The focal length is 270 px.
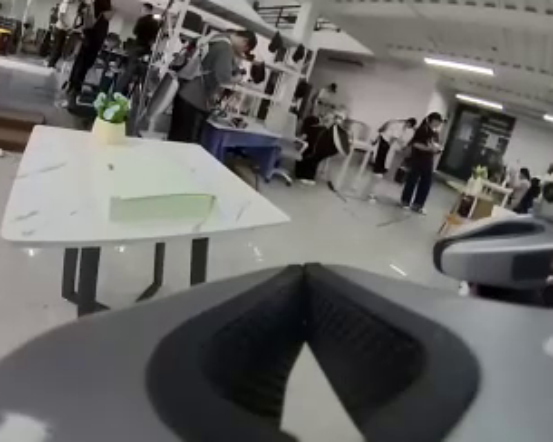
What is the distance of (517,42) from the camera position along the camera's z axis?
7.867ft

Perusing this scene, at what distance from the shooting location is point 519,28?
188.3cm

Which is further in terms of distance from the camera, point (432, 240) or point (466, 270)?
point (432, 240)

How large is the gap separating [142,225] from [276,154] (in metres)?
2.33

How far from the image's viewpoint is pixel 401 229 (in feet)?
10.66

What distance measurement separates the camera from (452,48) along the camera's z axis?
353.3 cm

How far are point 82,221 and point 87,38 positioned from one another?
3.61m

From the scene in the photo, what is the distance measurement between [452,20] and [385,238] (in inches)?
116.29

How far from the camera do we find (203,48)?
73.45 inches

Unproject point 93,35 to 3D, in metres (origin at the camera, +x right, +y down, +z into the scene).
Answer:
(-2.418, -2.161, 2.564)

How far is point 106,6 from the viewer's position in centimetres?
244.1

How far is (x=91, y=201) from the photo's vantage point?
581 mm

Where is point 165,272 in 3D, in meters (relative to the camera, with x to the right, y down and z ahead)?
(-0.621, 0.312, 1.562)

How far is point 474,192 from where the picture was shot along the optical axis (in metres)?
2.72

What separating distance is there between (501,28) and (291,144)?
10.988ft

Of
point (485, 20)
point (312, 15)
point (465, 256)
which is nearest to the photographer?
point (465, 256)

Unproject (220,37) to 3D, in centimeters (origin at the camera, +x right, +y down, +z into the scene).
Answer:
(-48.9, -145.7, 184.6)

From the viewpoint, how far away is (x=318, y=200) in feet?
11.09

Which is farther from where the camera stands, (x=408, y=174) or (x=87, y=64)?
(x=408, y=174)

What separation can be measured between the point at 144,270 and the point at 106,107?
0.91 metres

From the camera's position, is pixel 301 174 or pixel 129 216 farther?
pixel 301 174

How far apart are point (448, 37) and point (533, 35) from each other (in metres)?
1.42

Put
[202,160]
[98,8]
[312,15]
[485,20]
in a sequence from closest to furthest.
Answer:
[202,160] < [485,20] < [98,8] < [312,15]
